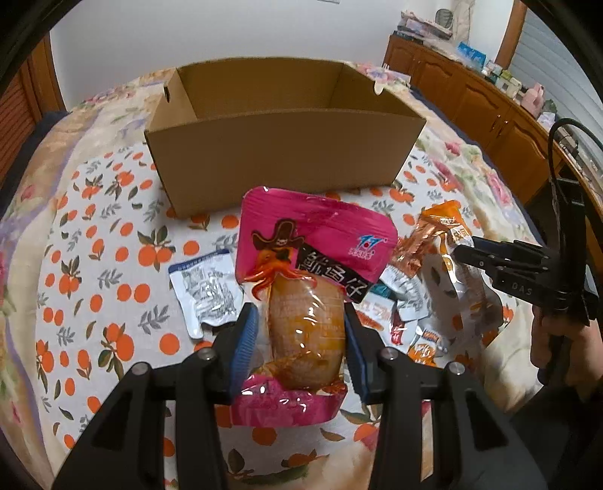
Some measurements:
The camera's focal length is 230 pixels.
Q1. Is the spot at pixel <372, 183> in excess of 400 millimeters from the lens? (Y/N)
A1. N

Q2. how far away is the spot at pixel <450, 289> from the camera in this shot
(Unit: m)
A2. around 0.249 meters

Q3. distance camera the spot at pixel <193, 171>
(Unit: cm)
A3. around 19.6 centimeters

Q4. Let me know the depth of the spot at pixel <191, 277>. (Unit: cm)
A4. around 20.3 centimeters

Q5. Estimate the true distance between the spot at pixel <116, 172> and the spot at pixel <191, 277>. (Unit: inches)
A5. around 10.3 inches

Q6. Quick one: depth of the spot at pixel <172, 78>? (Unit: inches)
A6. around 8.8 inches

